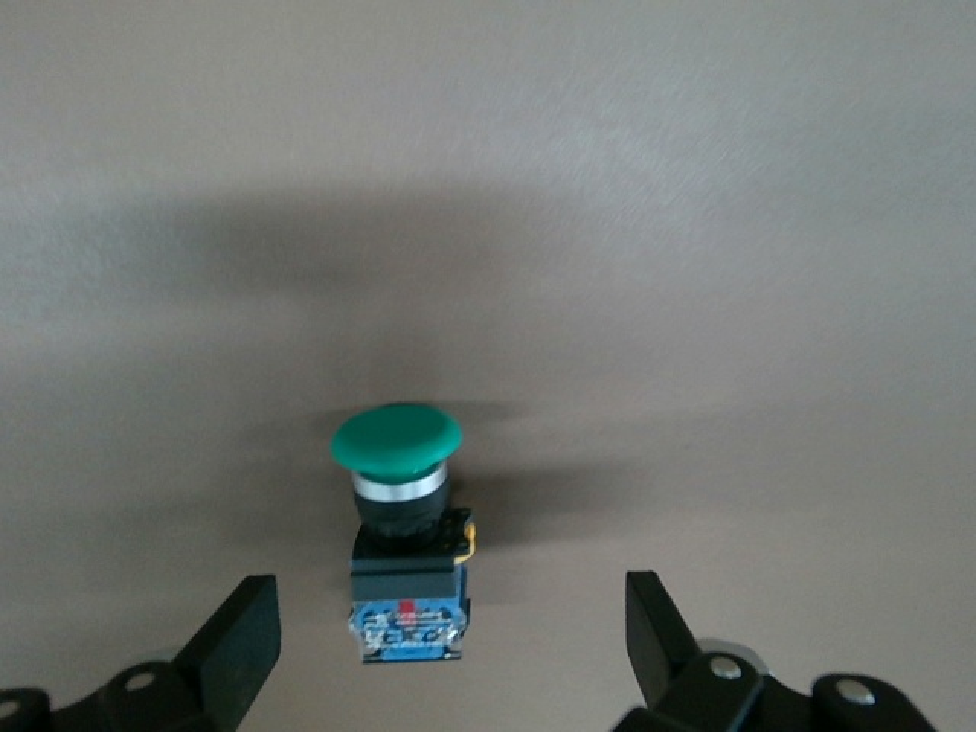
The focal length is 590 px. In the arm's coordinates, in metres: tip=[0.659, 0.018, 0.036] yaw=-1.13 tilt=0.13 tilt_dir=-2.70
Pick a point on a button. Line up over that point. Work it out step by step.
Button: pixel (400, 519)
Going straight down, the gripper lands at: (455, 549)
Error right in the picture ~ -0.016 m
Error up in the picture ~ 0.012 m
Picture right, in the arm's axes = (cos(yaw), sin(yaw)) = (cos(-1.13), sin(-1.13)) = (0.427, -0.904)
Picture up, in the arm's axes = (-sin(yaw), cos(yaw)) = (0.904, 0.427)
Move = error right * picture right + error up * picture up = -0.016 * (0.427, -0.904) + 0.012 * (0.904, 0.427) = (0.004, 0.020) m
Goal = tip + move = (0.659, 0.018) + (0.004, 0.020) = (0.663, 0.038) m
Distance to move = sqrt(0.004**2 + 0.020**2) = 0.02040 m
Lined up before moving (within 0.02 m)? 0.02040 >= 0.02, so no
